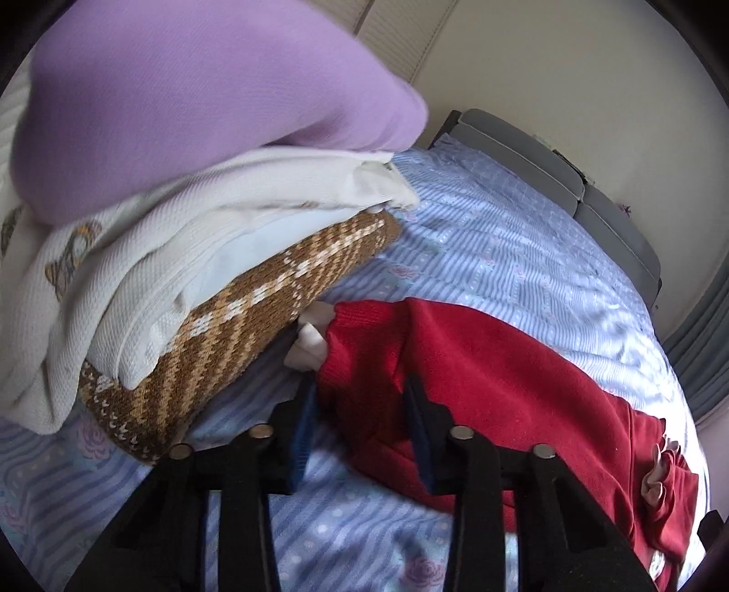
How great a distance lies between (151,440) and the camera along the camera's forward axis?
0.225ft

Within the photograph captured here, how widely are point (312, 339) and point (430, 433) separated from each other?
0.07 metres

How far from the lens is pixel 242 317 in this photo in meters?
0.10

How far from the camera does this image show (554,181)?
1.24m

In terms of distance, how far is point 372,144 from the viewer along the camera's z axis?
0.11m

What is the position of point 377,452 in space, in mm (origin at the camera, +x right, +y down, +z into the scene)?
(7, 56, 99)

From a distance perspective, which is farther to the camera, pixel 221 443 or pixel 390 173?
pixel 390 173

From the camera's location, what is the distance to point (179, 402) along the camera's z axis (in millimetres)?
79

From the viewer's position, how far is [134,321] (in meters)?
0.04

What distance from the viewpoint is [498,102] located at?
1349mm

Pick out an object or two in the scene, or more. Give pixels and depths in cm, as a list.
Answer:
- cream knit (160, 273): 4.4 cm
- brown checked knit (255, 328): 10.5 cm

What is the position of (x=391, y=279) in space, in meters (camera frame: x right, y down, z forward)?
(0.023, -0.022, 0.204)

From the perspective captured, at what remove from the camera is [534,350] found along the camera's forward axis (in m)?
0.16

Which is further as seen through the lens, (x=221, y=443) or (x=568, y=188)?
(x=568, y=188)

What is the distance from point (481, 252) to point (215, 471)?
322 mm

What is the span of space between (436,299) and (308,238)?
0.376 feet

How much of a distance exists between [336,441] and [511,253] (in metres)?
0.35

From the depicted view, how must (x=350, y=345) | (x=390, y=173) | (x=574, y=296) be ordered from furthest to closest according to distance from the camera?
(x=574, y=296) → (x=390, y=173) → (x=350, y=345)
